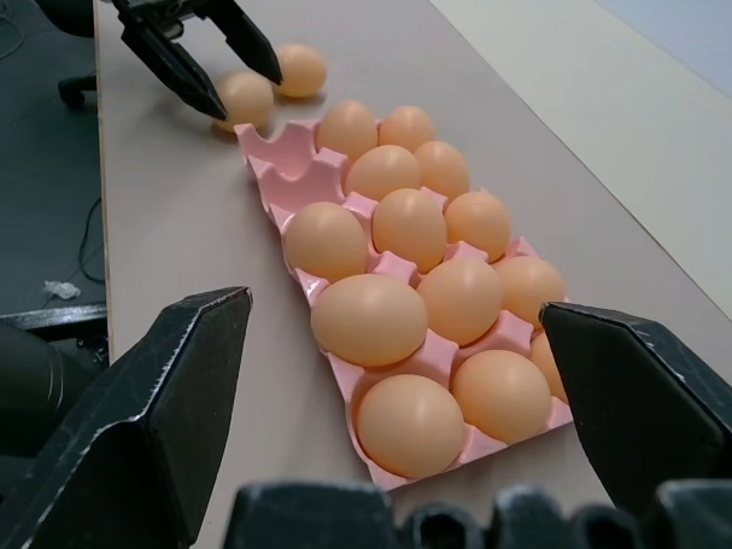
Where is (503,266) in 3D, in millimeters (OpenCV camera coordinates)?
(72, -4, 248)

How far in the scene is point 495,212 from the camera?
0.264 meters

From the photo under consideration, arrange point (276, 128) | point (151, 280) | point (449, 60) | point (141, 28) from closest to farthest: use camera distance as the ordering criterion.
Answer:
point (151, 280) → point (141, 28) → point (276, 128) → point (449, 60)

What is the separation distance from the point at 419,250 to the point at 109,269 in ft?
0.517

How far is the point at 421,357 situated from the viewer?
0.206m

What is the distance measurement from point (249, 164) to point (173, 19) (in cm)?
13.5

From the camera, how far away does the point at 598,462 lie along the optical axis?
0.271 ft

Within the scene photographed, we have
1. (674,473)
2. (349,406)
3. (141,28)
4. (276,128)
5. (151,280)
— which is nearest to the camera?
(674,473)

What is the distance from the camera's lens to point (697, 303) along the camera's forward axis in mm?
325

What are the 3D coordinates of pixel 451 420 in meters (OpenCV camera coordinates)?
(0.033, 0.055, 0.180)

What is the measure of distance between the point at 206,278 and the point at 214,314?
0.596ft

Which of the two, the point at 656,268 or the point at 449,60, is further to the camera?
the point at 449,60

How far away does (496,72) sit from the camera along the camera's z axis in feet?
1.690

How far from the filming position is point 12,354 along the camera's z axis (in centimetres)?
37.0

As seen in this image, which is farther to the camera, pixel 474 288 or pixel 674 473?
pixel 474 288

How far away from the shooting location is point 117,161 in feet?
0.974

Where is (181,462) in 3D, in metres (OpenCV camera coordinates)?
(-0.025, 0.026, 0.064)

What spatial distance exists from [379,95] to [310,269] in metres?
0.263

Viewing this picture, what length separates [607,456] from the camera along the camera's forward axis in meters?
0.080

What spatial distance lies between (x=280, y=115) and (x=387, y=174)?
148mm

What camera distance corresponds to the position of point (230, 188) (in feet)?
0.998

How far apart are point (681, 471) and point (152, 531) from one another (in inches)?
2.83

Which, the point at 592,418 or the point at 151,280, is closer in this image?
the point at 592,418
